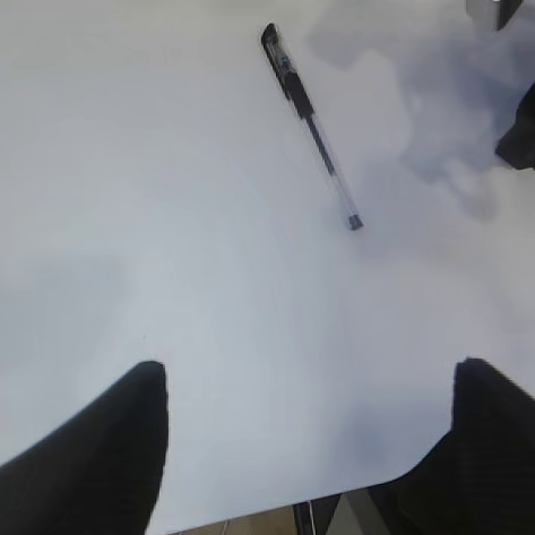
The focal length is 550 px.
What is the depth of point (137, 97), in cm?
37.0
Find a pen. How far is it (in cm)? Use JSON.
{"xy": [282, 65], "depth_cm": 37.4}
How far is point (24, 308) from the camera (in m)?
0.344
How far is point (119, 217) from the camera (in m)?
0.356
